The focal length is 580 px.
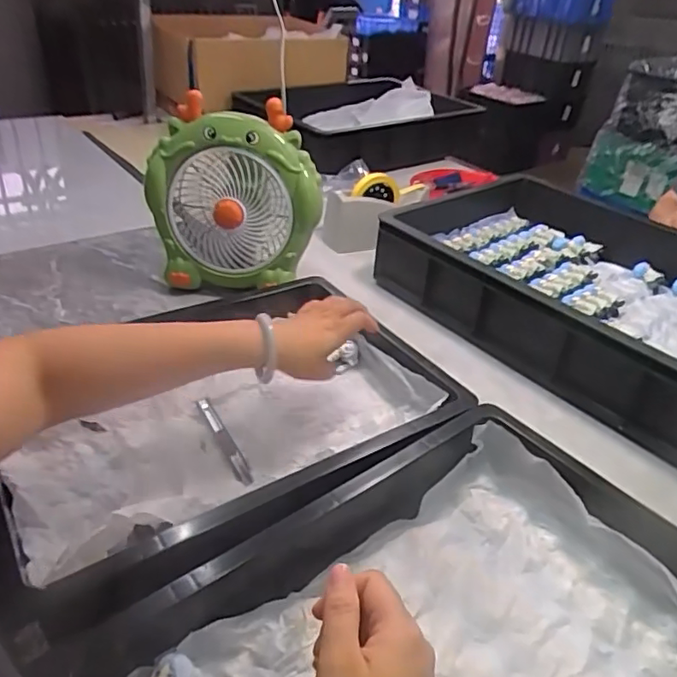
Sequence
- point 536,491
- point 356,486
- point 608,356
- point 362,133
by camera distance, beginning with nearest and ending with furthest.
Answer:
1. point 356,486
2. point 536,491
3. point 608,356
4. point 362,133

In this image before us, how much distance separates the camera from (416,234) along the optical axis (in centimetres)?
84.6

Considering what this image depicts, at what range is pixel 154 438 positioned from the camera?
22.81 inches

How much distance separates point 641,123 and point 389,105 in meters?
1.000

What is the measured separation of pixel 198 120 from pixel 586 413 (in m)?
0.626

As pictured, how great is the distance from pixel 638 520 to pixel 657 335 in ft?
1.405

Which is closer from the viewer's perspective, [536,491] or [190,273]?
[536,491]

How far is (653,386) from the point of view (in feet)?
2.153

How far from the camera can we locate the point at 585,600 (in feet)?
1.583

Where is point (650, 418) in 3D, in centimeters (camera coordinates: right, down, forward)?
(36.4, 9.3, 67.4)

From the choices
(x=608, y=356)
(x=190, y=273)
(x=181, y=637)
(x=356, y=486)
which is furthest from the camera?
(x=190, y=273)

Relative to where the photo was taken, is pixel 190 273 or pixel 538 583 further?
pixel 190 273

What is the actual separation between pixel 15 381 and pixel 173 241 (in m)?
0.460

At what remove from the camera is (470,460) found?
587 millimetres

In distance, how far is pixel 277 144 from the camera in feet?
2.554

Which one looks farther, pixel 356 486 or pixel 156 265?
pixel 156 265

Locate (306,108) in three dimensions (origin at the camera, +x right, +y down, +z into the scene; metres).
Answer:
(-0.090, -0.645, 1.621)

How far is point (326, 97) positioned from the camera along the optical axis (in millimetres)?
1605

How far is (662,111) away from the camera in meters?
1.974

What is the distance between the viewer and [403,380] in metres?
0.655

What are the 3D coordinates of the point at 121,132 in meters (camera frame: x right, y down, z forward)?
(-0.575, -0.548, 1.530)

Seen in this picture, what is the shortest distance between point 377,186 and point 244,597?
76.6 centimetres

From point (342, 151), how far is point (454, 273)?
55.9 cm
